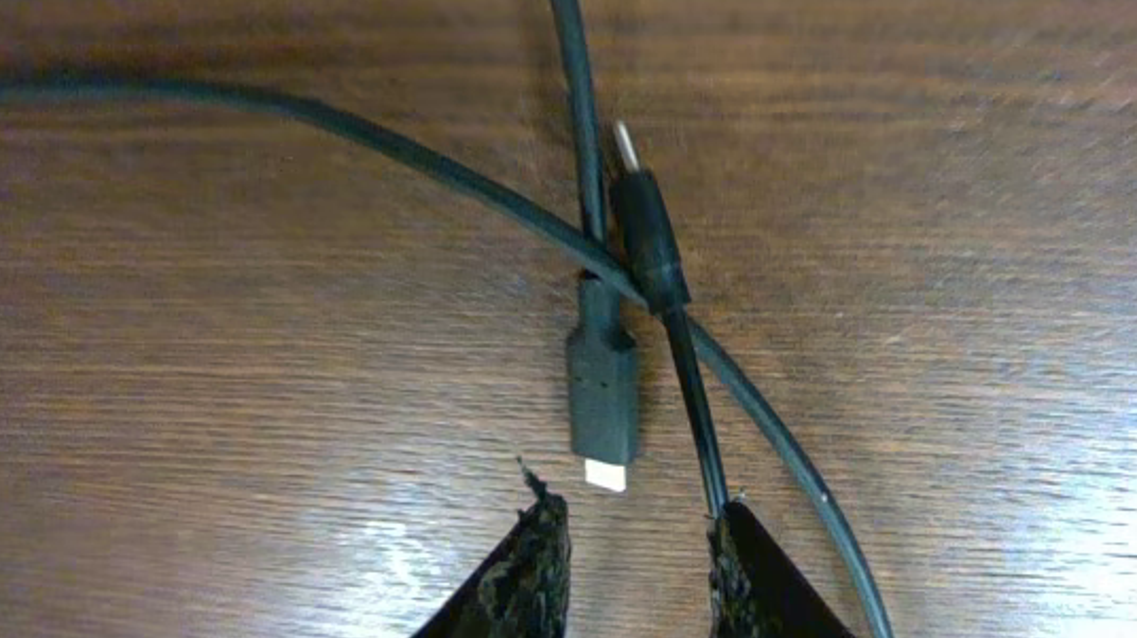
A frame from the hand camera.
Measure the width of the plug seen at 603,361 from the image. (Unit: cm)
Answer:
1.2
